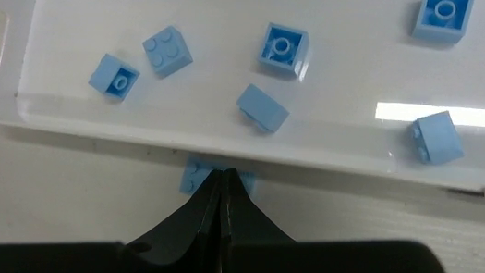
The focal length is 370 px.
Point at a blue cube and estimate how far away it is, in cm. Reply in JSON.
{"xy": [113, 79], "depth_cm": 16.1}
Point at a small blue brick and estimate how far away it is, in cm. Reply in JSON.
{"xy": [166, 49], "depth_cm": 15.5}
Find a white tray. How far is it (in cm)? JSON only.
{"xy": [78, 2], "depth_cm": 18.6}
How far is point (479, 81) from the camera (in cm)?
12.9
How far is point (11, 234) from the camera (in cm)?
18.5
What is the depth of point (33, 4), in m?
0.194
